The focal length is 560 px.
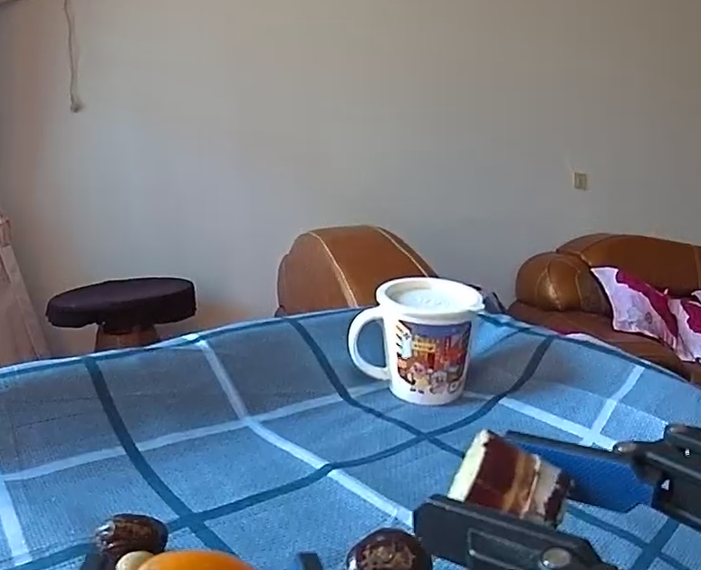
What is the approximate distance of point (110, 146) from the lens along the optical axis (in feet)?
7.66

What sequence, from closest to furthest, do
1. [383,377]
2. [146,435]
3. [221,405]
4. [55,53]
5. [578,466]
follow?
[578,466], [146,435], [221,405], [383,377], [55,53]

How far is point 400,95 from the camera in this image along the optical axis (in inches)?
101.10

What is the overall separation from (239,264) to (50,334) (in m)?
0.94

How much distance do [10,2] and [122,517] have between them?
283.0 centimetres

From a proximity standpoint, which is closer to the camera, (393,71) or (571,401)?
(571,401)

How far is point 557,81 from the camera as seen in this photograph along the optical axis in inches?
106.93

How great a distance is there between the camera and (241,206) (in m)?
2.50

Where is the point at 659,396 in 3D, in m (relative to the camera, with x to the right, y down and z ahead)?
(0.275, 0.074, 0.424)

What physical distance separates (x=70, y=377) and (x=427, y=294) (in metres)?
0.33

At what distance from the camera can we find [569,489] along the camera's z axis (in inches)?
5.84

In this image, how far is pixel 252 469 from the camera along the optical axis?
36.3 cm

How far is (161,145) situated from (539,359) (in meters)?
2.23

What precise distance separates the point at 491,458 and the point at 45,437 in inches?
13.41

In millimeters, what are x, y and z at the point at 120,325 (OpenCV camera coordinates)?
(-864, 137, 1963)

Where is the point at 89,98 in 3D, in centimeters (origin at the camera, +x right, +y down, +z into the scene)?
(-112.2, -93.0, 228.2)

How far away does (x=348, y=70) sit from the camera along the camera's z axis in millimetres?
2505

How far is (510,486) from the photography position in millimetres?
146

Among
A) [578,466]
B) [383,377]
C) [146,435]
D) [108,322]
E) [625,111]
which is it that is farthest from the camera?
[625,111]

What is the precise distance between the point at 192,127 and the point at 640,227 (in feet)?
8.06

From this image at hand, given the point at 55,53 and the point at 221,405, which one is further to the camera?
the point at 55,53

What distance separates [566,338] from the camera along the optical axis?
538 mm

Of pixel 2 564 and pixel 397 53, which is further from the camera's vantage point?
pixel 397 53
